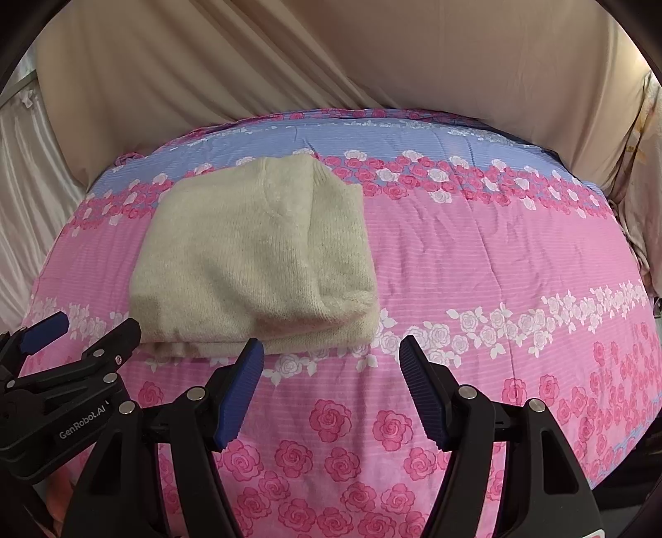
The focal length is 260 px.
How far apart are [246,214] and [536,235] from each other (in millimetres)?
425

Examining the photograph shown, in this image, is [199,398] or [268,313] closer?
[199,398]

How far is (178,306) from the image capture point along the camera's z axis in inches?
7.64

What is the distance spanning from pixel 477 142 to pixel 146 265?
0.630 m

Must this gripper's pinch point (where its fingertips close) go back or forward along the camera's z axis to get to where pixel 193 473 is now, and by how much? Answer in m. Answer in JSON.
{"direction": "back", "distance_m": 0.085}

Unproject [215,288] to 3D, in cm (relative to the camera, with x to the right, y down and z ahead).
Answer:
(-9.7, 0.8, 20.1)

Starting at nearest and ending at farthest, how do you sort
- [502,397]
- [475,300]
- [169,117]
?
[502,397]
[475,300]
[169,117]

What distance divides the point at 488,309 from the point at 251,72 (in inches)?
24.60

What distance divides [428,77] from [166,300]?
0.604 metres

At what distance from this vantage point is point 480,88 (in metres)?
0.377

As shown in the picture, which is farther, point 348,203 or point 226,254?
point 348,203

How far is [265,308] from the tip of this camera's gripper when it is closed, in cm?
7.7

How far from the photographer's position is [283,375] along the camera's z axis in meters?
0.228

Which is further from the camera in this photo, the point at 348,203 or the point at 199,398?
the point at 348,203

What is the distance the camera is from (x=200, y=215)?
23.9 cm

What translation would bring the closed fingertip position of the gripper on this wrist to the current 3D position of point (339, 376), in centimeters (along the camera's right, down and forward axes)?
(0.7, 5.4, 9.8)

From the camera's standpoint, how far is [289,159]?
305 mm

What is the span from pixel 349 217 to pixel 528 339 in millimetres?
254

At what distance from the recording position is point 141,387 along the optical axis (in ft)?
0.696

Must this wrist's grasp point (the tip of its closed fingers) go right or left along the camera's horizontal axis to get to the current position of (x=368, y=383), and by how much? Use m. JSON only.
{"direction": "right", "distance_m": 0.033}

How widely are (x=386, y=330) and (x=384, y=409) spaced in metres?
0.078

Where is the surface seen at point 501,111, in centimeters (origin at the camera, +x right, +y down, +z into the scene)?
(40.4, -39.9, 41.0)

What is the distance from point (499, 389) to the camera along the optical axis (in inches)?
8.22

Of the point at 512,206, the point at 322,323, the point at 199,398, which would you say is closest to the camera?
the point at 199,398

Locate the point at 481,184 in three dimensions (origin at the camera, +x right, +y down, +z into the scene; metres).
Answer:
(0.266, -0.168, 0.376)

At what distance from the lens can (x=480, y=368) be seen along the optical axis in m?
0.223

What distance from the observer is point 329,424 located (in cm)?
20.4
